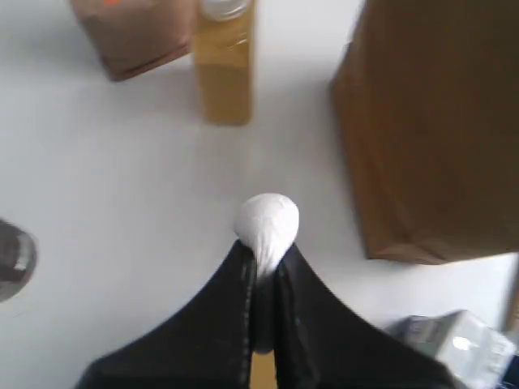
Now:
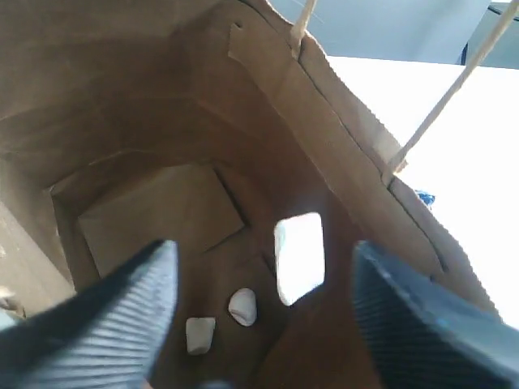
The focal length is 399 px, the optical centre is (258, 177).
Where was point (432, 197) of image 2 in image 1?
out of view
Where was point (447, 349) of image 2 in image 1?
on the gripper
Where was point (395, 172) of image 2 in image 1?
out of view
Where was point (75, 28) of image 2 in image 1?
out of view
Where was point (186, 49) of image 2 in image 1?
out of view
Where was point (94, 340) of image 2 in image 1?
on the gripper
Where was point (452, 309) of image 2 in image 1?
on the gripper
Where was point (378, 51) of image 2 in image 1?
out of view
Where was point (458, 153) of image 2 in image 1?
out of view
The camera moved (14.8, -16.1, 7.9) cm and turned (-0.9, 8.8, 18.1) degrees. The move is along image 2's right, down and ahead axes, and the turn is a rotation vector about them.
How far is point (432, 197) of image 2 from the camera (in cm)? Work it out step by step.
Match in image 1: out of view, so can't triangulate
Depth by eye ≈ 40.5 cm
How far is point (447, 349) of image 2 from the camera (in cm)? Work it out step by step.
Match in image 1: it moves with the camera, so can't triangulate
Depth by eye ≈ 6.5 cm
